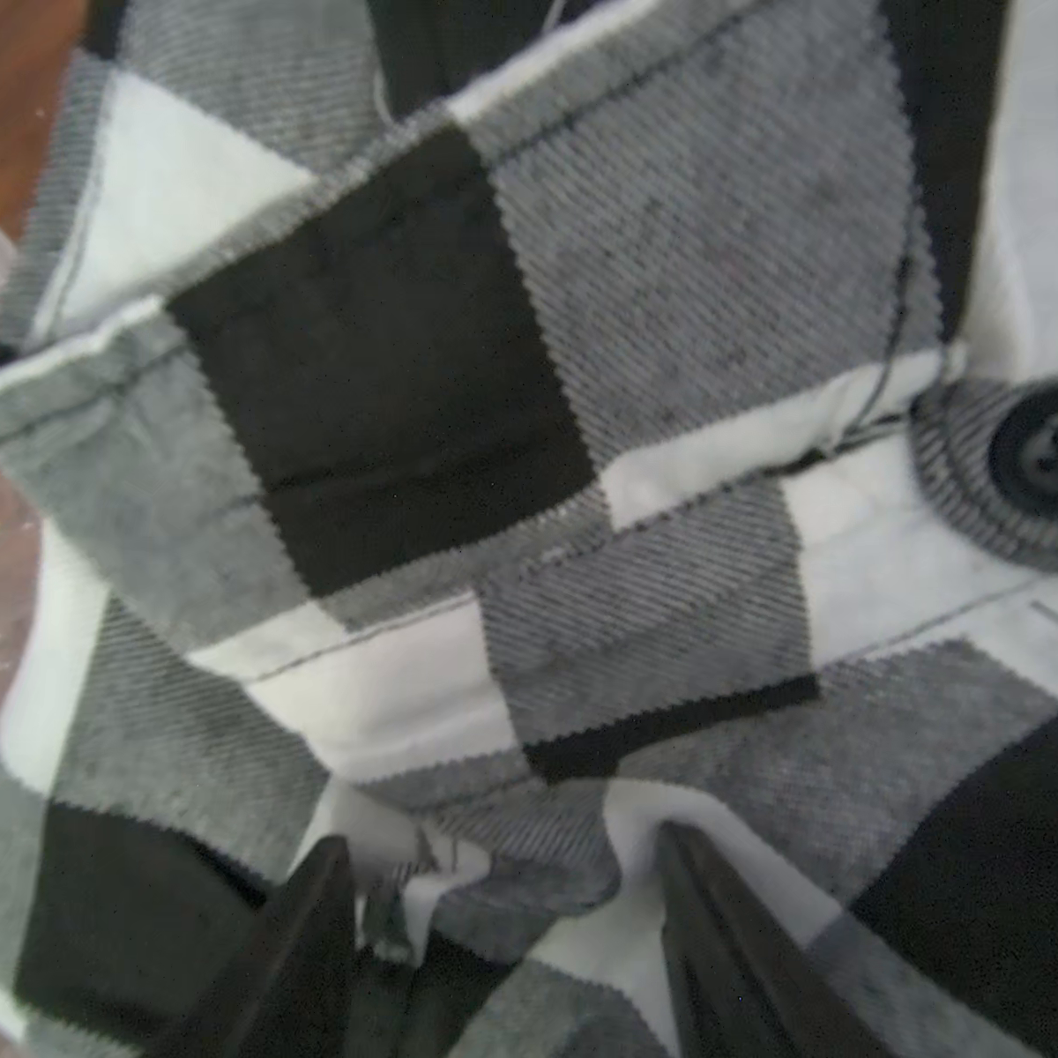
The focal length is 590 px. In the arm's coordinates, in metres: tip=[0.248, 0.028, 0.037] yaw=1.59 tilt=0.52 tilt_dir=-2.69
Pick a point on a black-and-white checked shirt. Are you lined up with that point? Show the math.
Black-and-white checked shirt: pixel (659, 420)
Going straight down, the gripper lands at: (489, 871)
Gap right in the picture ≈ 0.024 m
Gap up in the picture ≈ 0.064 m
Picture right, in the arm's axes = (cos(yaw), sin(yaw)) = (cos(1.59), sin(1.59)) = (-0.019, 1.000)
Picture up, in the arm's axes = (-sin(yaw), cos(yaw)) = (-1.000, -0.019)
Move = gap right × picture right + gap up × picture up = 0.024 × (-0.019, 1.000) + 0.064 × (-1.000, -0.019) = (-0.064, 0.023) m
Target = tip + move = (0.248, 0.028) + (-0.064, 0.023) = (0.184, 0.051) m
Length of the move = √((-0.064)² + 0.023²) = 0.068 m
Lined up (within 0.02 m)? 0.068 ≥ 0.02, so no
